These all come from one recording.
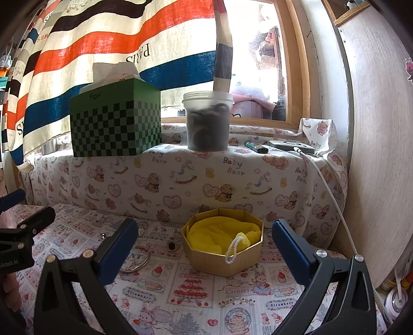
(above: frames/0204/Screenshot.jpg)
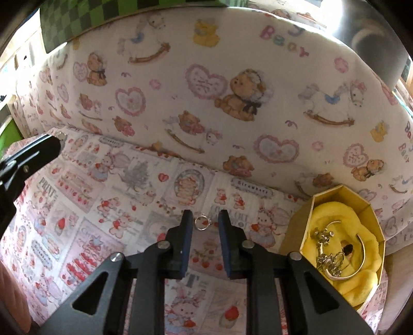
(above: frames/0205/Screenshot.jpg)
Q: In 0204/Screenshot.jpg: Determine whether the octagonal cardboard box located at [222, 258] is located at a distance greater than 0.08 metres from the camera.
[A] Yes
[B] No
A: [A] Yes
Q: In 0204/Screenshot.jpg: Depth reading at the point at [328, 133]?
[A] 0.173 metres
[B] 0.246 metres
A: [B] 0.246 metres
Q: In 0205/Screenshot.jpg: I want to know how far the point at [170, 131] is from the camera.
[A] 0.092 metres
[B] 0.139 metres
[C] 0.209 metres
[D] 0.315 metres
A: [B] 0.139 metres
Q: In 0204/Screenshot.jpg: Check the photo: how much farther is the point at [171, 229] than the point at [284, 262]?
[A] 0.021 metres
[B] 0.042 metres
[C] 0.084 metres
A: [C] 0.084 metres
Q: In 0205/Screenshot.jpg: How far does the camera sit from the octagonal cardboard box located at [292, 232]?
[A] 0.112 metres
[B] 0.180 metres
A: [A] 0.112 metres
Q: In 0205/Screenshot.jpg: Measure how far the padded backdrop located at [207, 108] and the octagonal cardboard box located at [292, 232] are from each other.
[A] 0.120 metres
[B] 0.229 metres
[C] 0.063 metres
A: [A] 0.120 metres
